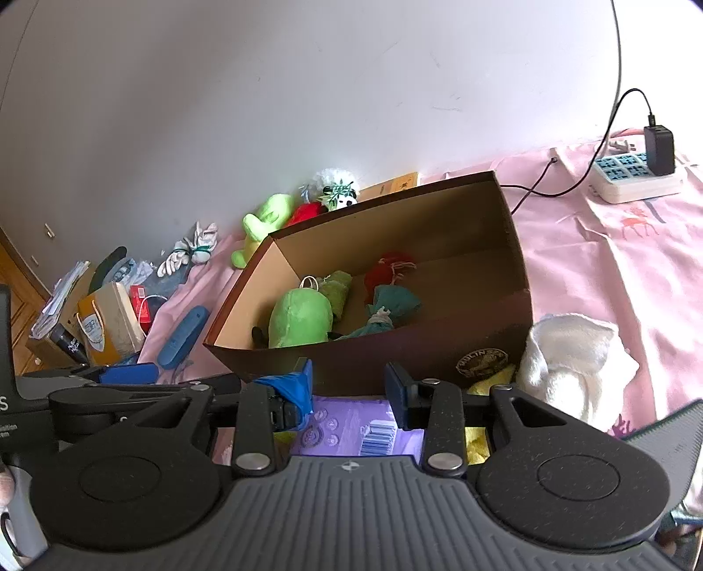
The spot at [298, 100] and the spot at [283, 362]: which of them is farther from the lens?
the spot at [298, 100]
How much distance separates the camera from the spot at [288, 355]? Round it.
about 0.26 m
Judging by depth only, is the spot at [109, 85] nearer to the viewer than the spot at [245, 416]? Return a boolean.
false
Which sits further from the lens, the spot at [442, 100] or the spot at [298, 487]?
the spot at [442, 100]
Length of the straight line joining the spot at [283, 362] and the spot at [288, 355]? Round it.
about 0.02 m
